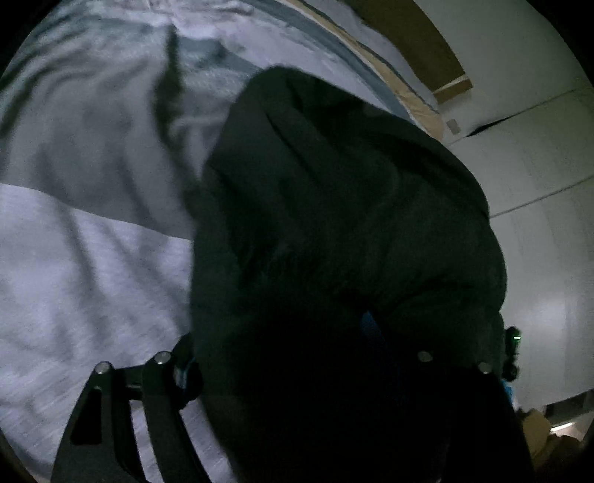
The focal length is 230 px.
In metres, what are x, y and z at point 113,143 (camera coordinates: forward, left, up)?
(0.103, 0.120, 0.071)

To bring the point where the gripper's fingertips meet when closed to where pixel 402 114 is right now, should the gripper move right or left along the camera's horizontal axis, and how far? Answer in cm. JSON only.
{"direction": "right", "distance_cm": 40.2}

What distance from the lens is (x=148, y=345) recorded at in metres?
0.096

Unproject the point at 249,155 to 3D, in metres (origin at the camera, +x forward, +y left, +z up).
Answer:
(0.141, 0.030, 0.063)

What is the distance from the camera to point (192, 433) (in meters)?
0.090

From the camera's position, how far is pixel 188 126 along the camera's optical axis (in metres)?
0.145

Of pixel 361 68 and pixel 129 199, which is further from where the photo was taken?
pixel 361 68

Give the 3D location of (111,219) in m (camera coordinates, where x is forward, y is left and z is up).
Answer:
(0.100, 0.106, 0.018)

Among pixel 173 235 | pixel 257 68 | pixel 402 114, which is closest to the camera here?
pixel 173 235

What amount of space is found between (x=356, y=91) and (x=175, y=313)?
52.9 cm

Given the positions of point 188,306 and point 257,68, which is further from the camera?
point 257,68

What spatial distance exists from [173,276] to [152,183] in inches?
2.40

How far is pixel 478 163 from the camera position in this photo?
1276 millimetres

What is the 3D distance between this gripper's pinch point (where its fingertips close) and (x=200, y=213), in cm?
8.3

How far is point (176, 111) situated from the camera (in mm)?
140

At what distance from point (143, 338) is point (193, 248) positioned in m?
0.061

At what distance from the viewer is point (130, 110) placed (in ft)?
0.363

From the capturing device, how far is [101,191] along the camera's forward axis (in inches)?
3.82

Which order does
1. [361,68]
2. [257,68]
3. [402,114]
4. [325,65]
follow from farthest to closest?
[402,114], [361,68], [325,65], [257,68]

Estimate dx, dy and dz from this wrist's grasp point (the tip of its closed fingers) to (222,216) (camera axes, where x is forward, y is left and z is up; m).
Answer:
(0.001, 0.043, 0.055)

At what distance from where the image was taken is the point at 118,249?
100mm

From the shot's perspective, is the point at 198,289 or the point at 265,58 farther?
the point at 265,58

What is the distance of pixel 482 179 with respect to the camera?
48.79 inches

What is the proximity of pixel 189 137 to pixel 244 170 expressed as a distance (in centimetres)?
5.6

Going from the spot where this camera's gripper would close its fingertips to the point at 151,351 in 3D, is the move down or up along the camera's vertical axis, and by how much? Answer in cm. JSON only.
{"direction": "down", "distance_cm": 2.0}

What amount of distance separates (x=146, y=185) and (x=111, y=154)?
3.7 centimetres

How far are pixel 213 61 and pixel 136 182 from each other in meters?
0.180
